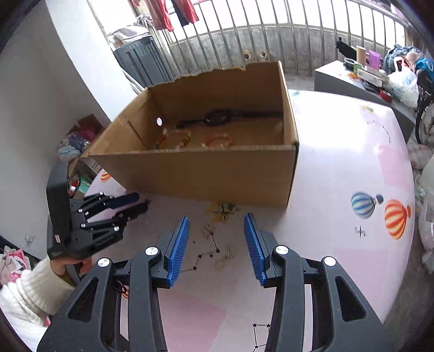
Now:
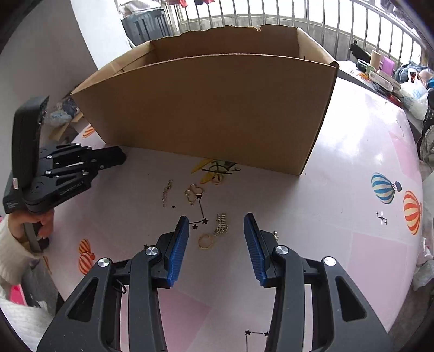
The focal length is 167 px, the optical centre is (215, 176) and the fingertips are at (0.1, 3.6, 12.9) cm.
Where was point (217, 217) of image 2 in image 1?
[226, 247]
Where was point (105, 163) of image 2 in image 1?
[131, 215]
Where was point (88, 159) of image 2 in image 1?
[115, 213]
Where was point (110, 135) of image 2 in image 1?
[128, 183]
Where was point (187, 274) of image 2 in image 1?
[206, 287]
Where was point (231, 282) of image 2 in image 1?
[241, 291]
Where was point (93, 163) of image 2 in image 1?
[121, 217]
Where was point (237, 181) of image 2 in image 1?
[238, 219]
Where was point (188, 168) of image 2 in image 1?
[201, 211]
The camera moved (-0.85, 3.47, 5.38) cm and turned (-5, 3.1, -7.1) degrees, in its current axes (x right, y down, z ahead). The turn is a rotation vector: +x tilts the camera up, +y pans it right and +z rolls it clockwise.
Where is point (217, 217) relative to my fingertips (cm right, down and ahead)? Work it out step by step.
Match in image 1: (226, 247)
Lens distortion: too large to triangulate
Estimated depth ≈ 14.4 cm
Right of the camera ≈ 0.2 cm
Down from the camera ≈ 3.7 cm
Offset = (right, down, depth) - fingertips = (0.2, 3.7, 14.4) - (0.1, 3.6, 12.9) = (0.1, 0.1, 1.5) cm
Is that point where the fingertips would close? maybe
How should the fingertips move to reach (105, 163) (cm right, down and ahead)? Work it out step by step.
Match in image 1: (131, 215)
Lens distortion: too large to triangulate
Estimated depth ≈ 17.2 cm
Right of the camera ≈ -13.5 cm
Down from the camera ≈ -1.7 cm
Offset = (right, down, depth) - fingertips = (-13.5, -1.7, 17.2) - (0.1, 3.6, 12.9) = (-13.6, -5.3, 4.3) cm
Is that point where the fingertips would close? no
